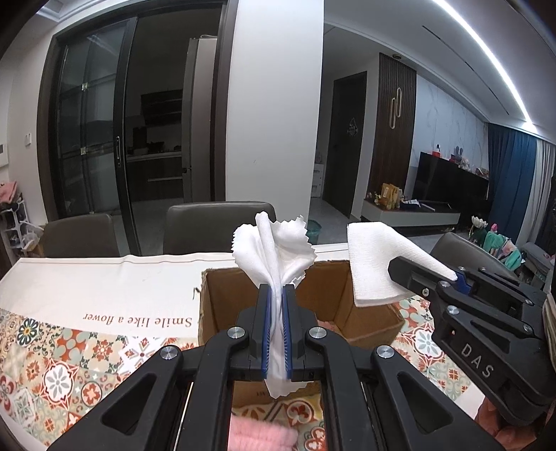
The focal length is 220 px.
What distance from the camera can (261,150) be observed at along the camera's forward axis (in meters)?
1.329

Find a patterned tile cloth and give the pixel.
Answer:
(65,367)

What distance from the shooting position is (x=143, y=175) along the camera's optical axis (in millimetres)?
2855

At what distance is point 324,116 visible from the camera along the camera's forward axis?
3423mm

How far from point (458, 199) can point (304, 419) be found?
162.59 inches

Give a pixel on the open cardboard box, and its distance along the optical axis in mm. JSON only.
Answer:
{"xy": [222, 313], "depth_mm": 322}

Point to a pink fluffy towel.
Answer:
(261, 434)

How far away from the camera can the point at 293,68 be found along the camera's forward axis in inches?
44.65

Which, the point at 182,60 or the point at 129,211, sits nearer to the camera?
the point at 129,211

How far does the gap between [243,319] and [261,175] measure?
1358 millimetres

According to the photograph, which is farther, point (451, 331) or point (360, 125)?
point (360, 125)

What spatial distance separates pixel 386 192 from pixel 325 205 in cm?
127.3

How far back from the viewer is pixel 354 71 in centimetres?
239.5

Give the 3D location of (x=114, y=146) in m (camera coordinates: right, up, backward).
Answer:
(-1.106, 0.558, -1.108)

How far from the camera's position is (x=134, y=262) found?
526 mm

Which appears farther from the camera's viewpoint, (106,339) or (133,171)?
(133,171)

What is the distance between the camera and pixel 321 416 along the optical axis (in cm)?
21.8

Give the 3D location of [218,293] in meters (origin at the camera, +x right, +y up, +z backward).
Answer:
(-0.088, -0.101, -0.304)

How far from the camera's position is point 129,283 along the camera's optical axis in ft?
1.446

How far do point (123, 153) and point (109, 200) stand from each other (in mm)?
420
